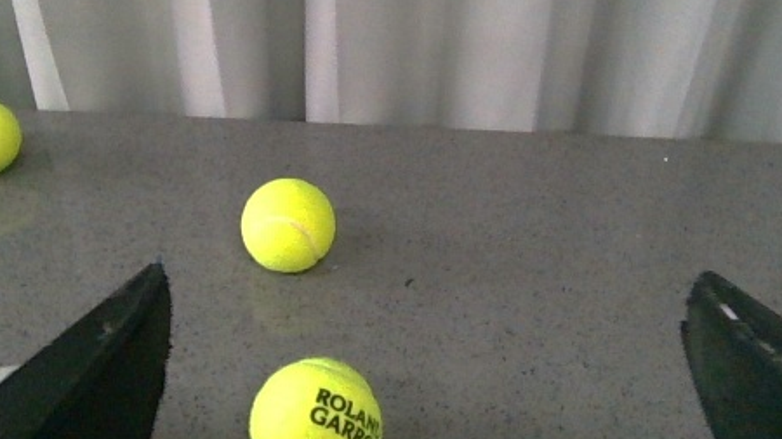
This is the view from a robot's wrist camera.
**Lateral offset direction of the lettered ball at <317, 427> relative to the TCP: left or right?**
Left

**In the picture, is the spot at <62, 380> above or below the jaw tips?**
Below

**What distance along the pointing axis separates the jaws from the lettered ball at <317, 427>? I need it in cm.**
13.0cm

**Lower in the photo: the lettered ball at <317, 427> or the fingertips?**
The lettered ball at <317, 427>

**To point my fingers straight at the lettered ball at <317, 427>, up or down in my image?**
Down

